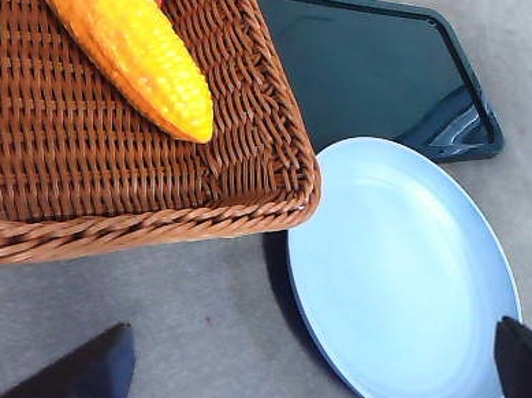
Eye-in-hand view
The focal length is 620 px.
how far to the brown wicker basket at (22, 159) from the fingertips
Use cm. My estimate: 23.8 centimeters.
